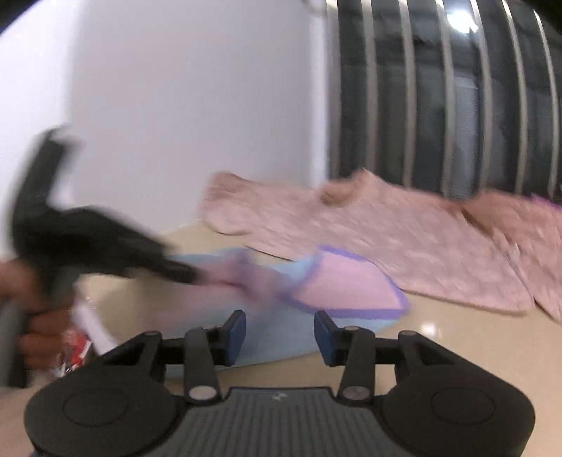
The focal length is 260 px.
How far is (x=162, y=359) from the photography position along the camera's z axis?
3.12 inches

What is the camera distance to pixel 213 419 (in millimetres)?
46

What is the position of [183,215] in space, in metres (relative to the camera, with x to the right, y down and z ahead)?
(-0.232, -0.092, 0.588)

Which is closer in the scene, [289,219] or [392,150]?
[289,219]

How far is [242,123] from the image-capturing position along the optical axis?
0.667 meters

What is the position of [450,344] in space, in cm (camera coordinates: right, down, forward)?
(17.8, 9.5, 22.4)

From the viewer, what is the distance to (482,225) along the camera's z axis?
22.08 inches

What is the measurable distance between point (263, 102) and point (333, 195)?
363 mm

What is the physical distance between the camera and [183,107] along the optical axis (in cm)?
49.9

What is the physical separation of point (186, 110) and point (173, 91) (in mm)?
58

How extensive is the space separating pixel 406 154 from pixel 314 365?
77.1 centimetres

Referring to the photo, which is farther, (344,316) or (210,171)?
(210,171)

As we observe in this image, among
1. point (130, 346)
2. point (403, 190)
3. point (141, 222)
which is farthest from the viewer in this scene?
point (403, 190)

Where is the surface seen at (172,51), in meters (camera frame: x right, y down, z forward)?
(-0.242, -0.450, 0.416)

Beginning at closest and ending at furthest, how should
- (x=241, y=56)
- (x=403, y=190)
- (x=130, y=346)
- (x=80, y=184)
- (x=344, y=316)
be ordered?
1. (x=130, y=346)
2. (x=344, y=316)
3. (x=80, y=184)
4. (x=241, y=56)
5. (x=403, y=190)

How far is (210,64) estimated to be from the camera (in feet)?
1.670

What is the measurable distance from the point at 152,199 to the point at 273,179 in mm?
449

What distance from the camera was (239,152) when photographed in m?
0.687

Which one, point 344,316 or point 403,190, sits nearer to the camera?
point 344,316

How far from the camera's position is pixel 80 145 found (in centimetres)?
34.0

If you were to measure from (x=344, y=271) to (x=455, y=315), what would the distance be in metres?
0.164

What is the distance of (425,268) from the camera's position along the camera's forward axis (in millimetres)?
367

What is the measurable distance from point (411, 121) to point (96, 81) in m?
0.850
